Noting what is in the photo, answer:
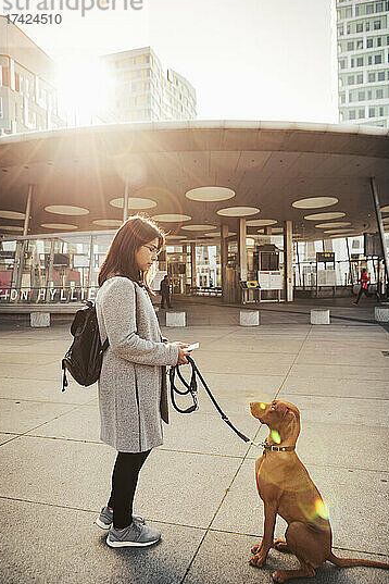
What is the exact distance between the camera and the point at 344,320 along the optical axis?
16.2 meters

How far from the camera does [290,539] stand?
7.03 ft

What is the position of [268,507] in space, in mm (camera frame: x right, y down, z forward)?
(378, 1092, 2250)

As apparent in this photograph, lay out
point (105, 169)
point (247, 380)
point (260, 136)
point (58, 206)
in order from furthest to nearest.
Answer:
point (58, 206) → point (105, 169) → point (260, 136) → point (247, 380)

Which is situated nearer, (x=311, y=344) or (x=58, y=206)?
(x=311, y=344)

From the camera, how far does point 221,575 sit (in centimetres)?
225

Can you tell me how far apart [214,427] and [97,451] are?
47.7 inches

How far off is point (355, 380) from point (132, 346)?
5104 millimetres

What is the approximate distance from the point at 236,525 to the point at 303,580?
0.56 m

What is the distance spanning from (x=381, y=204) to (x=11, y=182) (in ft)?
67.6

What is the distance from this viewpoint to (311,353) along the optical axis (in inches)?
352

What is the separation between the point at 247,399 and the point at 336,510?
8.85 ft

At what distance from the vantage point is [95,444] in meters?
4.07

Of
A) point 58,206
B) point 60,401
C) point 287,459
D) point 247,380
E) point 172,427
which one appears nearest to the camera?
point 287,459

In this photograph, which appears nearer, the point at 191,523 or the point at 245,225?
the point at 191,523

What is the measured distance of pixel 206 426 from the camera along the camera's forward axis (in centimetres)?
453

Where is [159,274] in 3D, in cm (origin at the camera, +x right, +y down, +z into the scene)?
(-206, -101, 2601)

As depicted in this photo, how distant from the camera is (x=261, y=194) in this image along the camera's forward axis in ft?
73.4

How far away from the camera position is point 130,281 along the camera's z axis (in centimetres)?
244

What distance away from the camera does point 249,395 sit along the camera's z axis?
5714mm

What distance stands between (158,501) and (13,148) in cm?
1466

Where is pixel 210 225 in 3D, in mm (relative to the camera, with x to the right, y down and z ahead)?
(1233, -5162, 34659)
